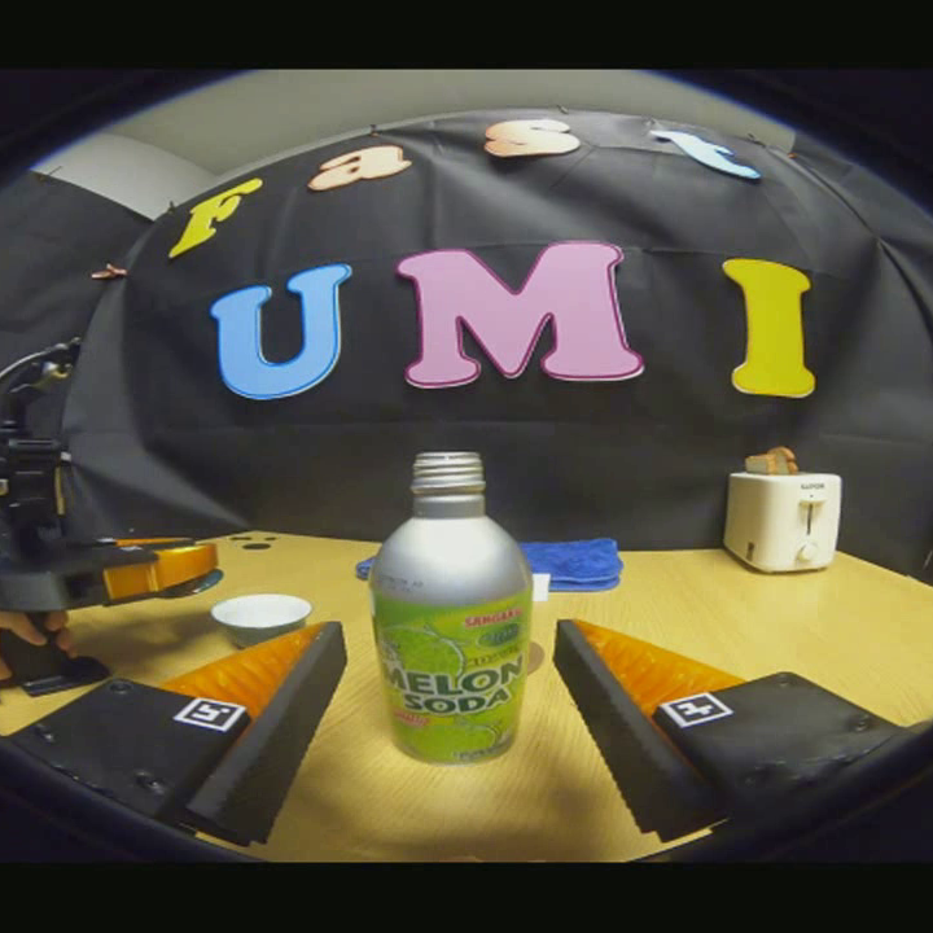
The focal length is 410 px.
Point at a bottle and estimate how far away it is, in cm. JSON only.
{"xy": [450, 634], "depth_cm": 12.8}
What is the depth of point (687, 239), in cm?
46.4
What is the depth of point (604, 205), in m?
0.492
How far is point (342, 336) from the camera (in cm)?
61.7
